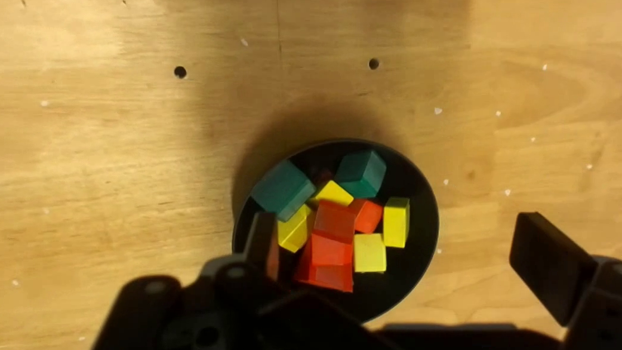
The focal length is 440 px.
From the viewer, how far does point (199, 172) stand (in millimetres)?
376

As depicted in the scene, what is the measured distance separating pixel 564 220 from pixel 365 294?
24.0cm

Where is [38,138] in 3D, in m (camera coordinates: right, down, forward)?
(-0.211, -0.028, 0.345)

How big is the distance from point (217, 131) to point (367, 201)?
140mm

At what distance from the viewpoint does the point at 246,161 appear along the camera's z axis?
38.1 centimetres

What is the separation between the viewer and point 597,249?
0.48 meters

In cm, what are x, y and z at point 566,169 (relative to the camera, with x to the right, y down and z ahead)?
(26.3, -0.6, 44.5)

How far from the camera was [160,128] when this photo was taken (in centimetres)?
35.9

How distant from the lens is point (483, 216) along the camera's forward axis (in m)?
0.44

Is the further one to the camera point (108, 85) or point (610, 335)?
point (108, 85)

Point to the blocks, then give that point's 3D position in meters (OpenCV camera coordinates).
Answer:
[331, 249], at (0.017, 0.063, 0.368)

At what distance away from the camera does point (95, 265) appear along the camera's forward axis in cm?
38.4

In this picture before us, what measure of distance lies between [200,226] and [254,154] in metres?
0.08

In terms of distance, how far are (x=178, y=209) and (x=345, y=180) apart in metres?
0.15

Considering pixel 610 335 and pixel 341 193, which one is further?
pixel 341 193

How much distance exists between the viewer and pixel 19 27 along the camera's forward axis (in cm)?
32.1

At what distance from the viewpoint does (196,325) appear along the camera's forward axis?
0.359ft

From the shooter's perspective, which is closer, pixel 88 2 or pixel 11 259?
pixel 88 2
